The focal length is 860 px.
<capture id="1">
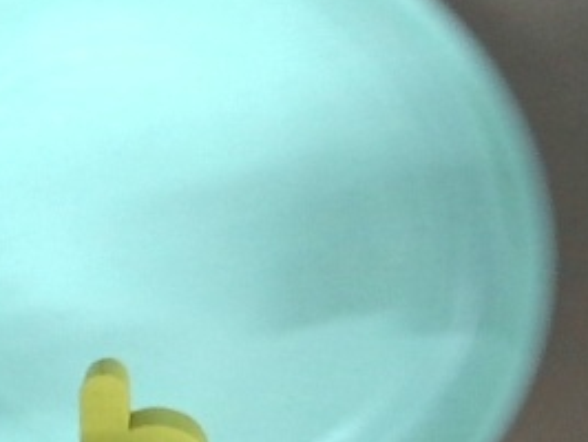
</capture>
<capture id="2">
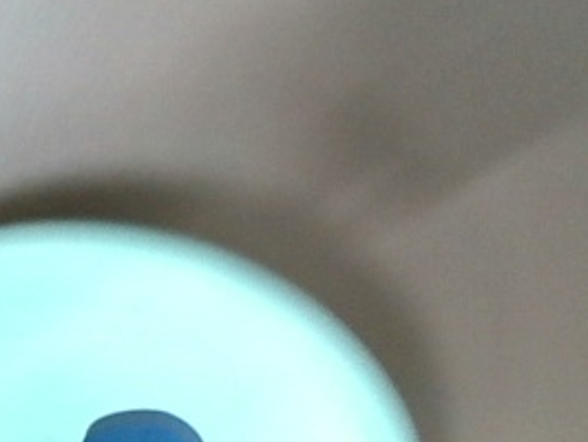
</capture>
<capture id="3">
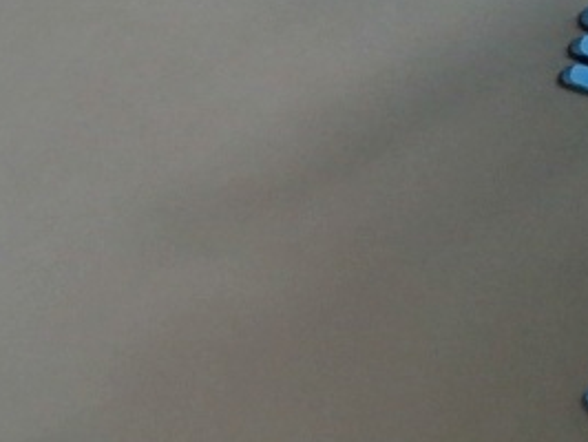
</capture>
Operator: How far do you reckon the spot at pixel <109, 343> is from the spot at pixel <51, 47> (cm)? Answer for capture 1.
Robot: 8.3 cm.
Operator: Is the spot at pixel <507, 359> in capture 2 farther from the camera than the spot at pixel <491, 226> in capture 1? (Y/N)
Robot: Y.
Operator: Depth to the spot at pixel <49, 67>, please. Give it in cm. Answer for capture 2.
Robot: 22.9 cm.
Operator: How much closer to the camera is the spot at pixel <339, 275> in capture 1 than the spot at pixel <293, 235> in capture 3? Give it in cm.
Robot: 16.2 cm.
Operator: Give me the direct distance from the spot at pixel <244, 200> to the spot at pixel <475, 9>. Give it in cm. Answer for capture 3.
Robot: 13.4 cm.
